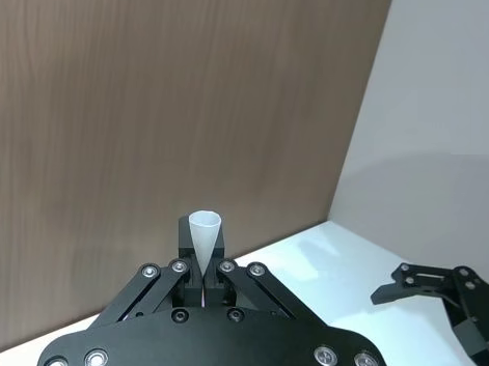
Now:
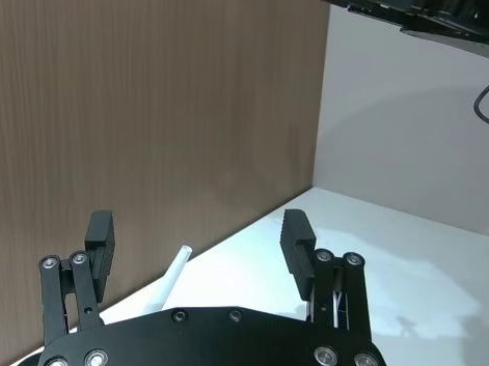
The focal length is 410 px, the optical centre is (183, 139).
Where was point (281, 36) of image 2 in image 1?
[323, 82]
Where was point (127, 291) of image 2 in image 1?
hidden
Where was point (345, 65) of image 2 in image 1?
[379, 115]
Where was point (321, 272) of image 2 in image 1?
moved
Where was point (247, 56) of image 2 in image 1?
[288, 98]
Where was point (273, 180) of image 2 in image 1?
[291, 211]
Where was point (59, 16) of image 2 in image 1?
[133, 54]
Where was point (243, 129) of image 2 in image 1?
[272, 162]
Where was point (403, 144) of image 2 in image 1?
[421, 200]
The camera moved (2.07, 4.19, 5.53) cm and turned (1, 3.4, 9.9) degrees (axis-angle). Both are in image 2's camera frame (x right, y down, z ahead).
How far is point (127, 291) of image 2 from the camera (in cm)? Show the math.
Match in image 1: hidden, so can't triangulate
Estimated depth ~ 49.8 cm
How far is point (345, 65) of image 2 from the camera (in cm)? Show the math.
Match in image 1: (379, 115)
Lens distortion: small
With the camera's turn undone = (379, 115) rotated by (-1, -3.4, -9.9) degrees = (344, 92)
Disparity in y = 92 - 65 = 27 px
Pixels from centre = 92 - 139 = -47 px
Depth = (focal length * move down - pixels from centre * move ahead) / disparity = (410 * 4.19 - (-47) * 5.53) / 27 = (1717.9 - (-259.91)) / 27 = 1977.81 / 27 = 73.3 cm
